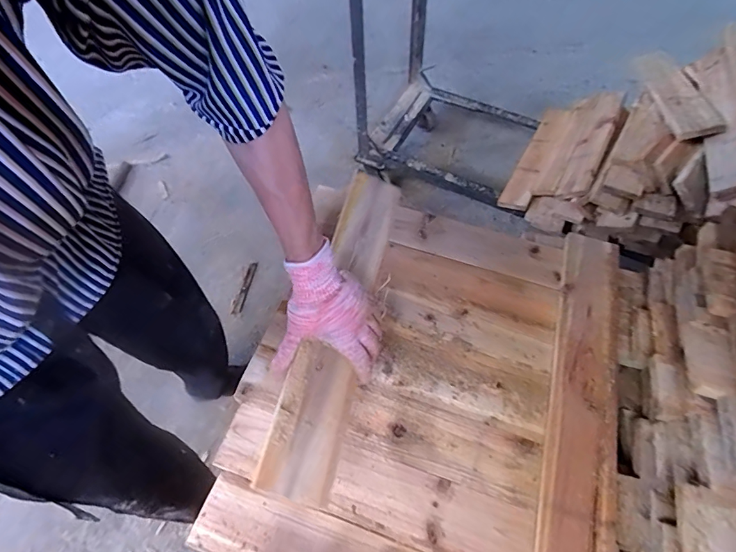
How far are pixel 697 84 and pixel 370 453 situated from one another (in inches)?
49.42

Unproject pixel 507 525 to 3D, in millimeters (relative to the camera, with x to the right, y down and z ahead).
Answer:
(165, 295, 502)

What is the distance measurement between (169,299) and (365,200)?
1.046ft

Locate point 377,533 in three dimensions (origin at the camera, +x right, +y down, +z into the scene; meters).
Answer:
(0.012, 0.301, 0.496)

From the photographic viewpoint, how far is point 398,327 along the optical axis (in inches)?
25.19

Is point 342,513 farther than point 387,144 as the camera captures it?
No

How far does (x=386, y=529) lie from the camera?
1.634ft

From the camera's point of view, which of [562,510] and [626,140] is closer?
[562,510]

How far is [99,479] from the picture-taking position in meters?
0.54

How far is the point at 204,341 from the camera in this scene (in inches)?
28.68

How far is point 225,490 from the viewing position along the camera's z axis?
0.52 meters

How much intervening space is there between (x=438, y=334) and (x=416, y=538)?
26.5 centimetres

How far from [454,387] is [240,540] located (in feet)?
1.06

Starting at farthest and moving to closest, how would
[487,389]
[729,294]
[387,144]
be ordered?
[387,144], [487,389], [729,294]

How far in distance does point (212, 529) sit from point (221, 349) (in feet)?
1.27

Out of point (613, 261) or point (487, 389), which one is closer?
point (487, 389)

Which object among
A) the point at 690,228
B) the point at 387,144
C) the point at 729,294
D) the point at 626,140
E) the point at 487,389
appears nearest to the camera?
the point at 729,294

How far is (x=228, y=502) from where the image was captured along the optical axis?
510 mm

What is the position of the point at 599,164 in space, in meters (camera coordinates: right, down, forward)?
(0.626, -0.302, 1.149)

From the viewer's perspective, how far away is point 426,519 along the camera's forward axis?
1.656 feet

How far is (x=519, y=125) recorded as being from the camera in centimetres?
152.1

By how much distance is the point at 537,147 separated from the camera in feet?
4.44

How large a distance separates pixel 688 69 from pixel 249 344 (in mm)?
1406
